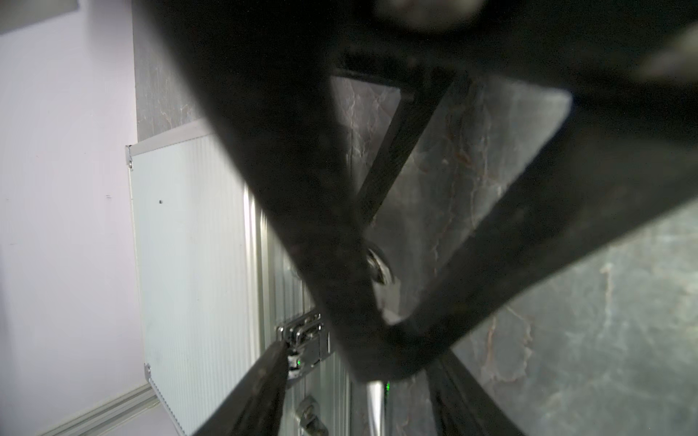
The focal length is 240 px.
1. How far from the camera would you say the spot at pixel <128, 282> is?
0.48 meters.
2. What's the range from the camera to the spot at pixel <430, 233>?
0.12 meters.
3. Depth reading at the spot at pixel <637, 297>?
0.08 meters.
